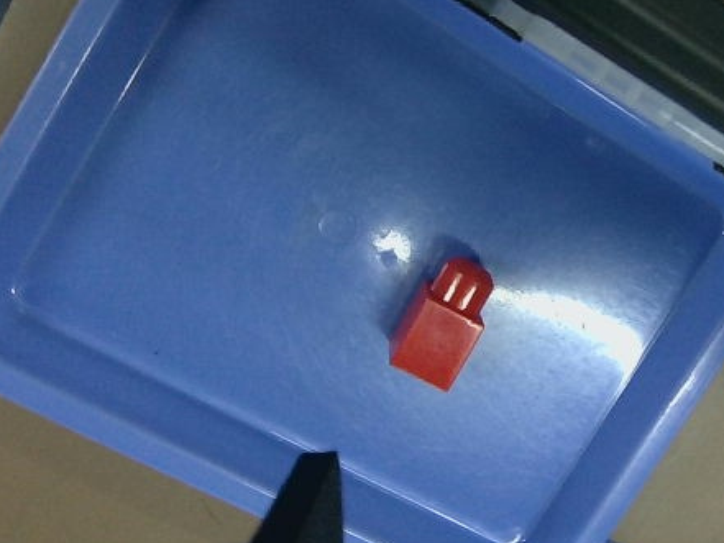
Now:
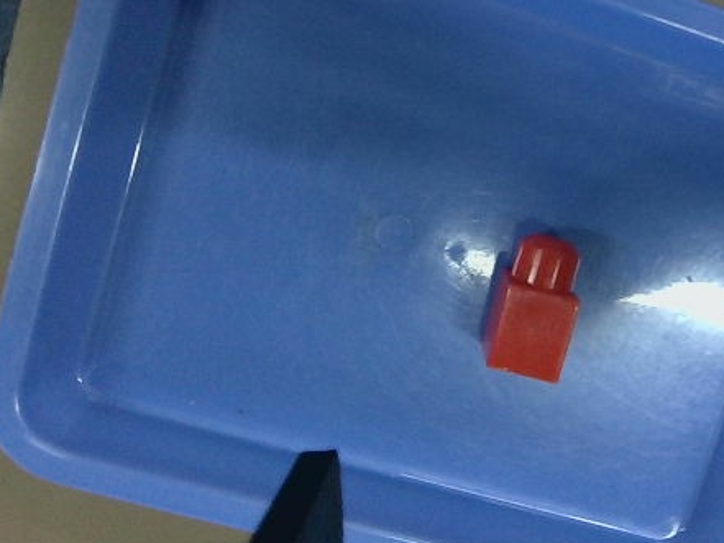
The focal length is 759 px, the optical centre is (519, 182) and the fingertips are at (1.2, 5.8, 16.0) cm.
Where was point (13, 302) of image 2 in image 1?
out of view
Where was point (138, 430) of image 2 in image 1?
[59, 350]
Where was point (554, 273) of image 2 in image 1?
[467, 296]
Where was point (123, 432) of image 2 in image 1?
[45, 349]
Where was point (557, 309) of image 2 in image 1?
[463, 328]
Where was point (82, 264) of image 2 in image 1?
[45, 187]
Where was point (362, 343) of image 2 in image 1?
[282, 316]
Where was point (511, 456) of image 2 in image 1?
[390, 445]
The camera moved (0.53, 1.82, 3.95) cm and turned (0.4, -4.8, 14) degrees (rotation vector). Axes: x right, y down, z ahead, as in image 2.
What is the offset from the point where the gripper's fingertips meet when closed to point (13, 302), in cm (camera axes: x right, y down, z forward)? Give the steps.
In image 1: out of view, so can't triangulate
Depth: about 29.7 cm
Right of the camera = (x - centre x) * depth / focal length = (13 - 519) * 29.7 / 759 = -19.8 cm
Down from the camera = (y - centre y) * depth / focal length = (302 - 182) * 29.7 / 759 = 4.7 cm
From the fingertips = (right, down, depth) - fingertips = (-19.8, 4.7, 29.7) - (1.2, 5.8, 16.0) = (-21.0, -1.1, 13.7) cm
Between the fingers? no
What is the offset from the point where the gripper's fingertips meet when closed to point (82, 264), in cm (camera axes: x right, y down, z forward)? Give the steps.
In image 1: (45, 187)
Lens distortion: small
With the camera's turn undone = (45, 187) rotated by (-0.4, 4.8, -14) degrees = (143, 294)
Disparity in x = 143 - 82 = 61 px
Pixels from centre = 143 - 519 = -376 px
Depth = (focal length * move right - pixels from centre * move ahead) / disparity = (759 * 0.53 - (-376) * 3.95) / 61 = (402.27 - (-1485.2)) / 61 = 1887.47 / 61 = 30.9 cm
Right of the camera = (x - centre x) * depth / focal length = (82 - 519) * 30.9 / 759 = -17.8 cm
Down from the camera = (y - centre y) * depth / focal length = (264 - 182) * 30.9 / 759 = 3.3 cm
From the fingertips = (right, down, depth) - fingertips = (-17.8, 3.3, 30.9) - (1.2, 5.8, 16.0) = (-19.0, -2.5, 14.9) cm
Between the fingers? no
